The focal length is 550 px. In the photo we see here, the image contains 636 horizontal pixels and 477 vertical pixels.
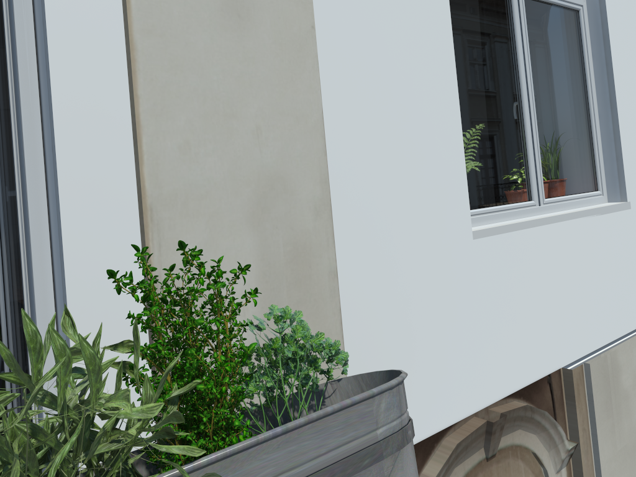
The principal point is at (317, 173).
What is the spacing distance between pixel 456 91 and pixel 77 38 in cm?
160

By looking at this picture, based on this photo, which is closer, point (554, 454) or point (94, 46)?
point (94, 46)

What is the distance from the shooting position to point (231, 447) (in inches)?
19.3

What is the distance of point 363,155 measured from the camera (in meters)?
2.08

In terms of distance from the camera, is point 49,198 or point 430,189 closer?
point 49,198

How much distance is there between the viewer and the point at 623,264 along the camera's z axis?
3.29 meters

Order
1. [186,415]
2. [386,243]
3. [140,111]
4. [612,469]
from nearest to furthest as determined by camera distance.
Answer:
1. [186,415]
2. [140,111]
3. [386,243]
4. [612,469]

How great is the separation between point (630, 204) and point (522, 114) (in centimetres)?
106

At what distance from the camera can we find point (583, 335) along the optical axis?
116 inches

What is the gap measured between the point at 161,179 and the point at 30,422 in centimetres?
111

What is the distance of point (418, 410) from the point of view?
84.3 inches

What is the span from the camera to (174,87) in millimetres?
1534

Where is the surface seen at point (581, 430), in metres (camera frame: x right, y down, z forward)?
(1.32, 1.29, 2.75)

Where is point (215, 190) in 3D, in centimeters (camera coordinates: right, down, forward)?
(-30, 5, 159)

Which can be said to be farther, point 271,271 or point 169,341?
point 271,271

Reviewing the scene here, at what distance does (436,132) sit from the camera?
234cm

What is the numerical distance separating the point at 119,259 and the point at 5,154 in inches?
186

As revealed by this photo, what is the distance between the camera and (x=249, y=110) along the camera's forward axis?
1.68m

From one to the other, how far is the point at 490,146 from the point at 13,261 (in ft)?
15.5

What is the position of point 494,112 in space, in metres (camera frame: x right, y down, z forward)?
(0.92, -0.32, 2.85)

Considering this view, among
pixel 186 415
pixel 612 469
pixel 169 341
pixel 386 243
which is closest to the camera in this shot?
pixel 186 415

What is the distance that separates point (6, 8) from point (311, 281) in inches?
47.5

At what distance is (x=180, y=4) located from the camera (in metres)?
1.57
